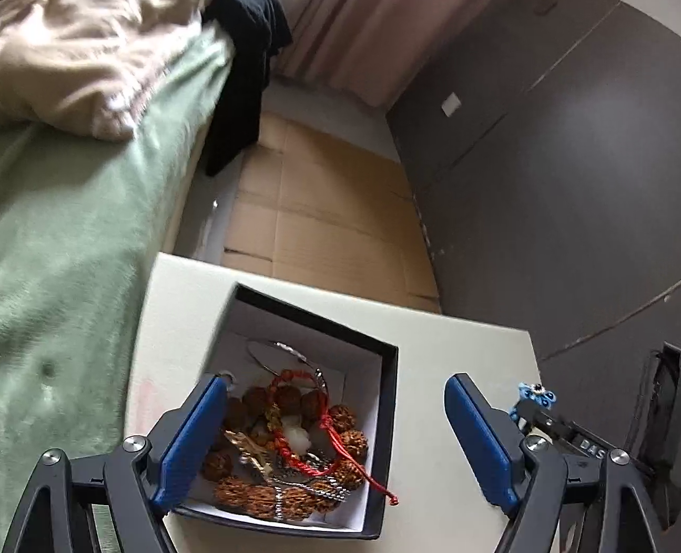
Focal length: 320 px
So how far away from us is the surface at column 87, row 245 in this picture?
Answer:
17.6 cm.
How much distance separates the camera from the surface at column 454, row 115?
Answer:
112.5 cm.
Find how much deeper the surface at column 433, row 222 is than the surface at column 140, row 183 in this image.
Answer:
91.7 cm.
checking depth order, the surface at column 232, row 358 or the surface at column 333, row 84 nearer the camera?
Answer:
The surface at column 232, row 358.
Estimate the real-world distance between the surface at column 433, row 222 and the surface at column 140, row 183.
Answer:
105.6 cm.
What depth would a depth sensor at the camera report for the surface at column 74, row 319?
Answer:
15.1 cm.
